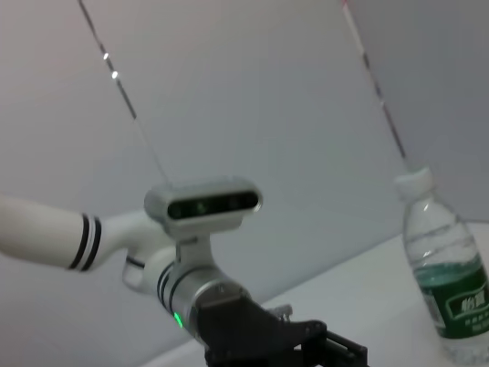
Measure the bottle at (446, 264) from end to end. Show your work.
True size ≈ 18.0 cm
Endpoints: (413, 174), (483, 363)
Apparent size = √((483 − 413)² + (363 − 174)²) = 202 px
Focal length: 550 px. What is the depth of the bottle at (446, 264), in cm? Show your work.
Distance = focal length × true size ÷ apparent size = 550 × 18.0 ÷ 202 = 49.0 cm
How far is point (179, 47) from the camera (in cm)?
89.3
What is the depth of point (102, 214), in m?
0.882
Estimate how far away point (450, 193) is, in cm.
93.3
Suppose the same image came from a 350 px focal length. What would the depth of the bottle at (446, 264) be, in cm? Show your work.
Distance = focal length × true size ÷ apparent size = 350 × 18.0 ÷ 202 = 31.2 cm
